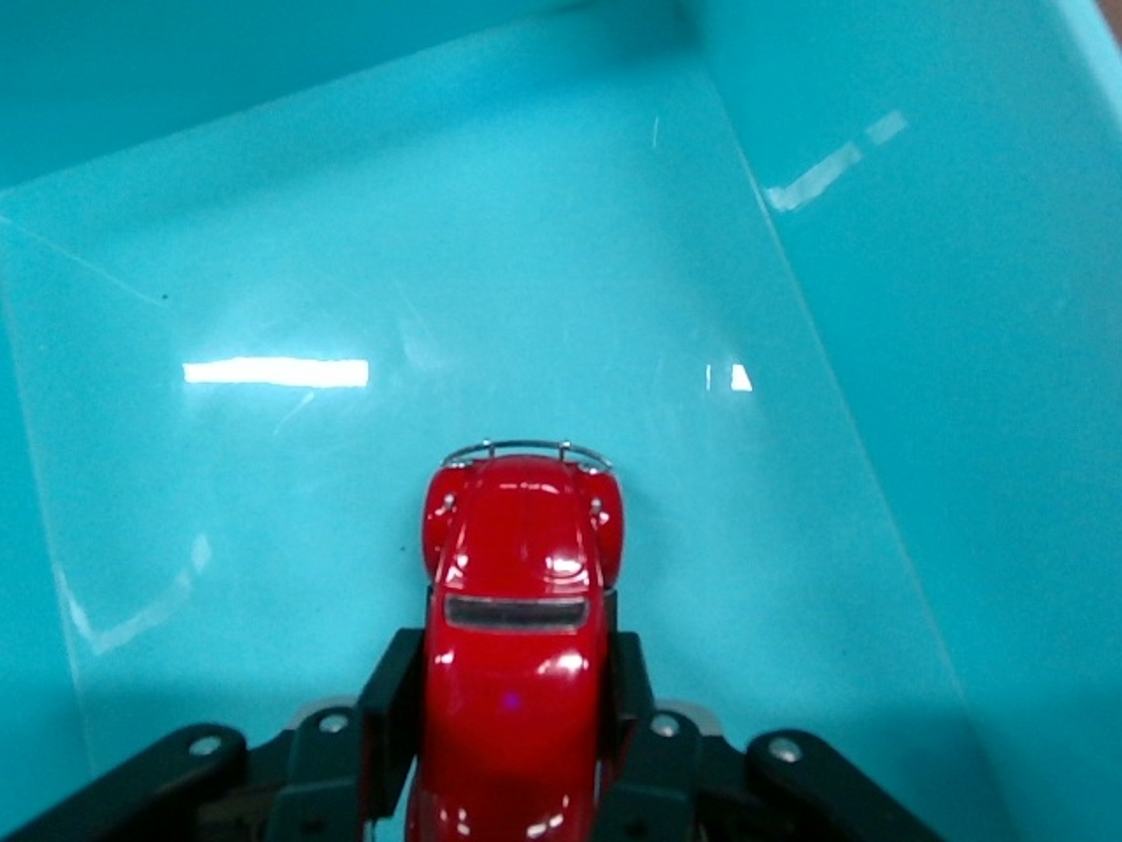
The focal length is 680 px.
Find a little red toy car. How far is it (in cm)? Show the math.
Location: (518, 649)
Opposite edges: (425, 638), (609, 648)
Size in the image = √((609 - 425)² + (648 - 638)²) = 184 px
Actual size ≈ 3.7 cm
Depth = focal length × actual size / size in the image = 680 × 3.7 / 184 = 13.7 cm
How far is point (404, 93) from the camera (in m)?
0.201
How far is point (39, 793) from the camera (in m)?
0.162
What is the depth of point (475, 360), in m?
0.187
